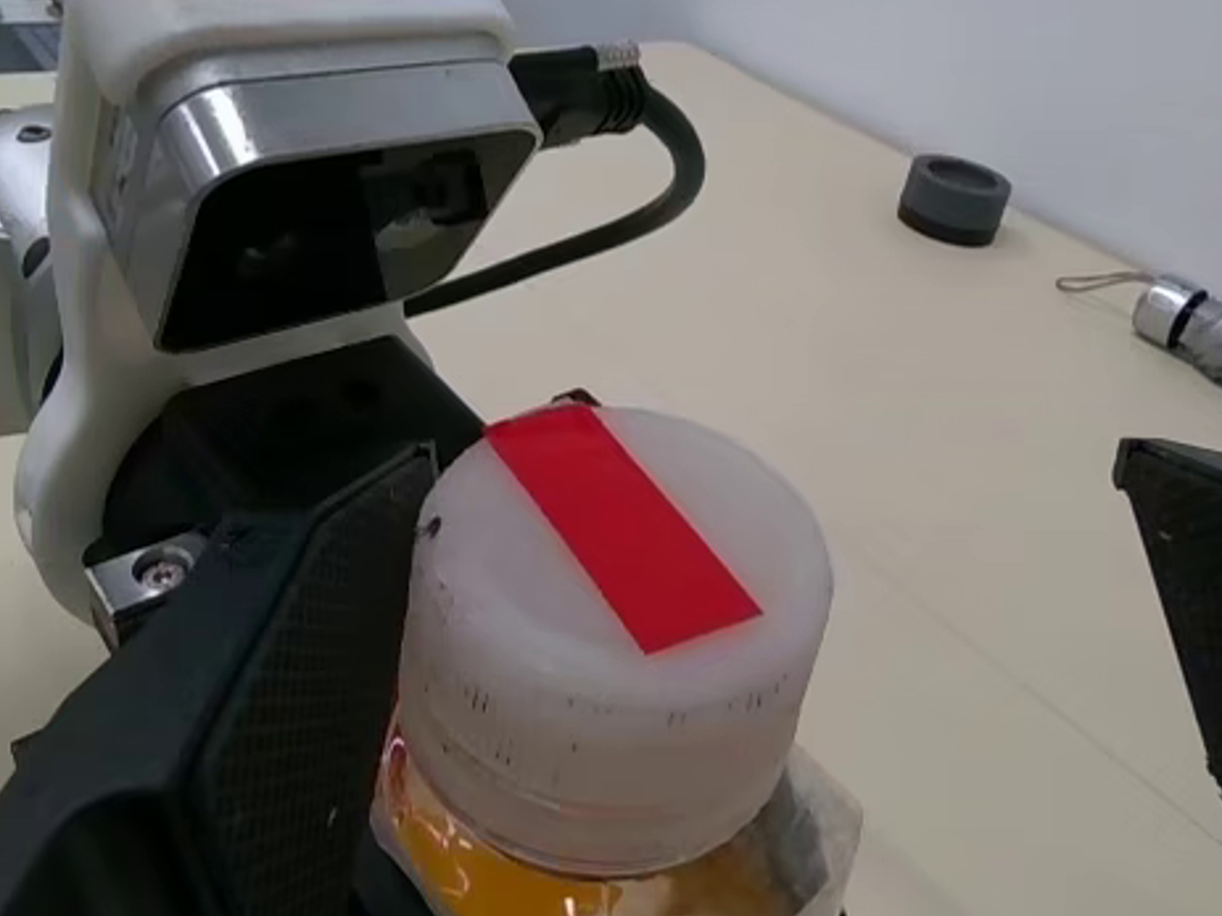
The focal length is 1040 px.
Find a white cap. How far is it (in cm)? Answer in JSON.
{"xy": [600, 758], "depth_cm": 9.0}
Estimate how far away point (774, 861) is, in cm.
10.6
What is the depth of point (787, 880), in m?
0.106
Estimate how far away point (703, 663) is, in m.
0.090
